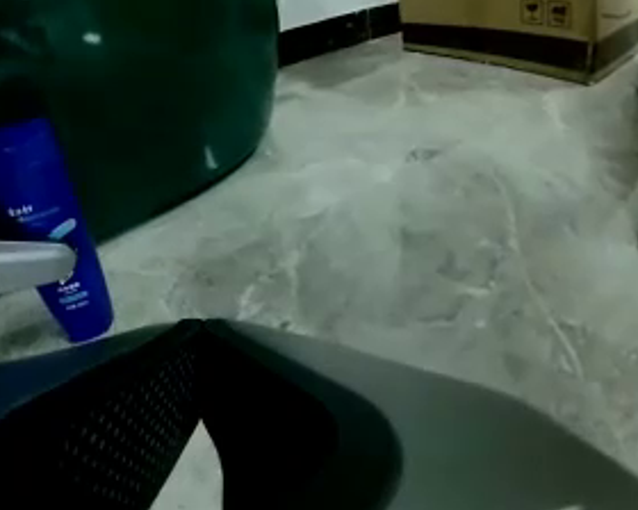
The spot at <197, 269> sits 29.6 cm from the camera.
The range from the camera to the spot at <497, 169> is 35.5 cm.
The range from the camera to the spot at <399, 219> is 32.1 cm.
The vector from the spot at <456, 149> to the spot at <497, 169> has a length of 5.8 cm.
